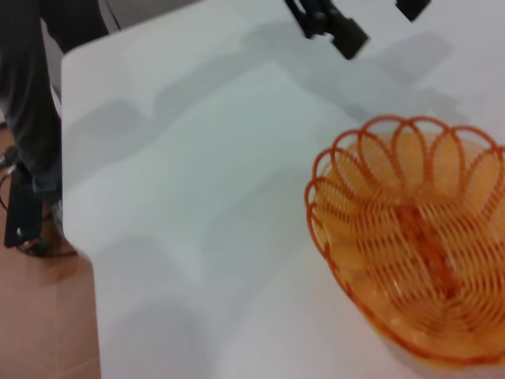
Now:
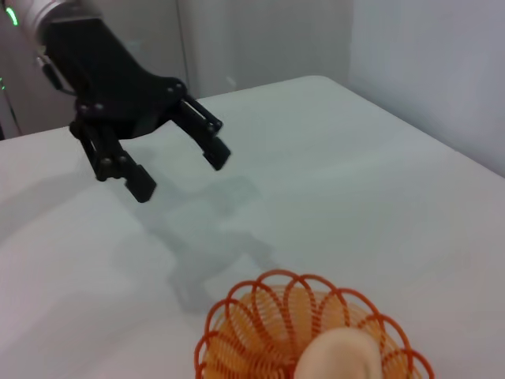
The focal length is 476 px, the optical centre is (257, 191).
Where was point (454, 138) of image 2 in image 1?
out of view
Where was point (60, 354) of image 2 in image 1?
[185, 213]
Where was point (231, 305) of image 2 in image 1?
[337, 153]
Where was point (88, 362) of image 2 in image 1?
[210, 218]
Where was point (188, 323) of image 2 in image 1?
[297, 180]
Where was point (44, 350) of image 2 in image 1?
[172, 210]
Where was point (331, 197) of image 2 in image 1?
[443, 46]
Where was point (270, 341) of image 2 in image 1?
[379, 186]
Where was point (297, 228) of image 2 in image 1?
[404, 83]
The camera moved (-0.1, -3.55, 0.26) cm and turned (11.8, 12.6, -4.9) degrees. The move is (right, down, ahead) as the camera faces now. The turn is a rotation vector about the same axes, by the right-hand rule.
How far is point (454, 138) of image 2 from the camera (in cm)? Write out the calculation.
Match in image 1: out of view, so can't triangulate
Depth: about 64.9 cm
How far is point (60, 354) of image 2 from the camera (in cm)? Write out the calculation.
Match in image 1: (185, 213)
Lens distortion: small
With the camera's turn undone = (185, 213) rotated by (-11.8, -12.6, 4.9) degrees = (62, 307)
Disparity in y = 307 - 354 = -47 px
Pixels from centre = 307 - 191 = 116 px
Depth = (focal length * move down - pixels from centre * move ahead) / disparity = (476 * (-3.55) - 116 * 0.26) / (-47) = (-1689.8 - 30.16) / (-47) = -1719.96 / (-47) = 36.6 cm
